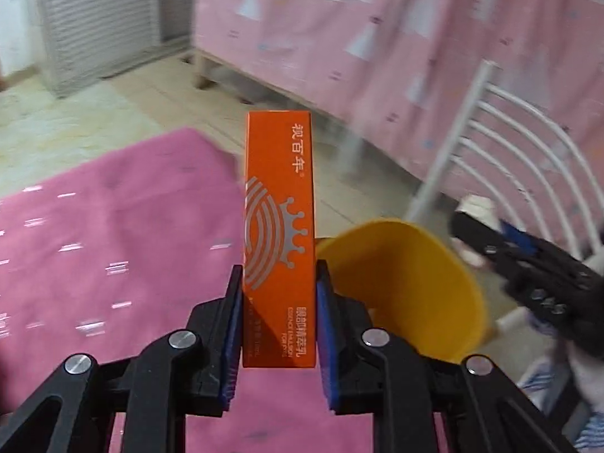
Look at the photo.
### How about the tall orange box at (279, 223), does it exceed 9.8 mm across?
Yes

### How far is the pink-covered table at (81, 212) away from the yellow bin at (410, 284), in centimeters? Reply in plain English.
The real-world distance between the pink-covered table at (81, 212) and the yellow bin at (410, 284) is approximately 46.1 cm.

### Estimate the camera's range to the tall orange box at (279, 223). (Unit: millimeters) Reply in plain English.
From the viewpoint of this photo, the tall orange box at (279, 223) is 111 mm away.

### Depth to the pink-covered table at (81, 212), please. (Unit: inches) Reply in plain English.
The range from the camera to the pink-covered table at (81, 212) is 10.9 in.

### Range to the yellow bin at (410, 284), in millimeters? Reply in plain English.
From the viewpoint of this photo, the yellow bin at (410, 284) is 493 mm away.

